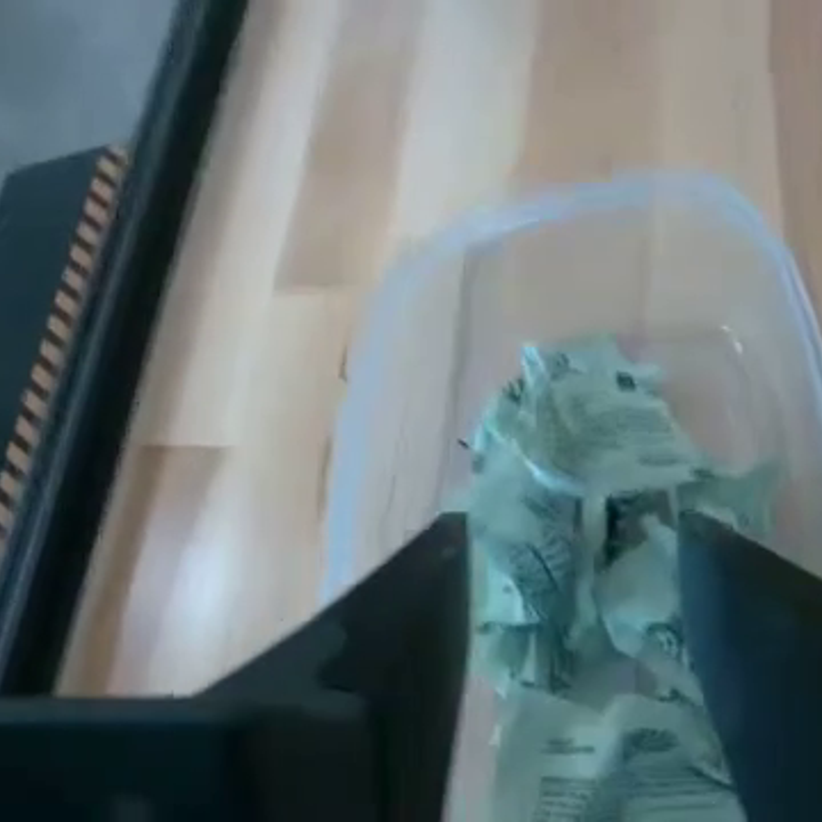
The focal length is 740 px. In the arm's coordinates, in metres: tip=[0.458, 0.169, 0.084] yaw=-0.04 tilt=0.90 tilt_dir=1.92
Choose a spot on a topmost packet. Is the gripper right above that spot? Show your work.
Topmost packet: at (558, 569)
Spot straight below the gripper: (655, 604)
Gap right in the picture ~ -0.017 m
Gap up in the picture ~ 0.007 m
Picture right, in the arm's axes = (cos(yaw), sin(yaw)) = (cos(-0.04), sin(-0.04)) = (0.999, -0.040)
Picture up, in the arm's axes = (-sin(yaw), cos(yaw)) = (0.040, 0.999)
Move = gap right * picture right + gap up * picture up = -0.017 * (0.999, -0.040) + 0.007 * (0.040, 0.999) = (-0.017, 0.008) m
Goal = tip + move = (0.458, 0.169) + (-0.017, 0.008) = (0.441, 0.177) m
Distance to move = sqrt((-0.017)**2 + 0.008**2) = 0.019 m
Lined up (within 0.02 m)? 0.019 < 0.02, so yes
